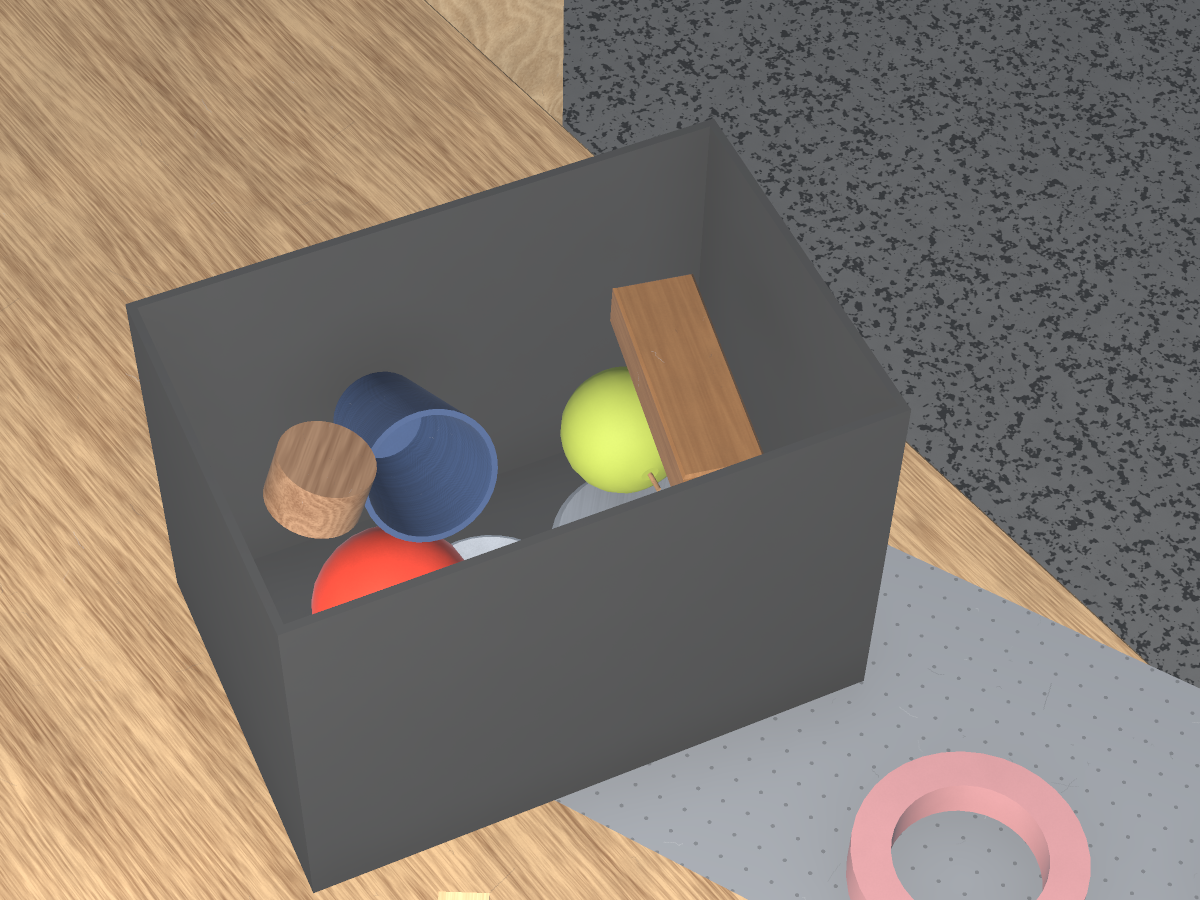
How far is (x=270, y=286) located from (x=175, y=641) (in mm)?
224

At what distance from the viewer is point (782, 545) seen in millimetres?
1219

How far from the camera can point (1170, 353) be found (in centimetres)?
240.0

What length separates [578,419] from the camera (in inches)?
50.63

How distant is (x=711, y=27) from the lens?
2655mm

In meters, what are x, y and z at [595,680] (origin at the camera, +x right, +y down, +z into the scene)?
(-0.002, 0.108, 1.237)

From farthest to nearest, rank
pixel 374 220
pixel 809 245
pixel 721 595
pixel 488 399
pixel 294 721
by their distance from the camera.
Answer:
pixel 809 245 > pixel 374 220 > pixel 488 399 > pixel 721 595 > pixel 294 721

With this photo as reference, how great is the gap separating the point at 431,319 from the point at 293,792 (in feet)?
0.806

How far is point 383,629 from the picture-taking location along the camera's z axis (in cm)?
112.9

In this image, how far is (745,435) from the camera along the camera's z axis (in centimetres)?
123.5

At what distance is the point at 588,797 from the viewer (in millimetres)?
1307

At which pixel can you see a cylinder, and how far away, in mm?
(319, 479), 1203 mm

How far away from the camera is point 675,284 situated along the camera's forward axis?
128.9 centimetres

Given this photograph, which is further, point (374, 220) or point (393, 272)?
point (374, 220)

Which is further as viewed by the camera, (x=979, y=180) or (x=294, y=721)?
(x=979, y=180)

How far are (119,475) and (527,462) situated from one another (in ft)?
0.722

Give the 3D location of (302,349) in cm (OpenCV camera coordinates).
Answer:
(-14.4, -4.9, 128.0)

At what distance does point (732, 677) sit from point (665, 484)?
0.105 metres
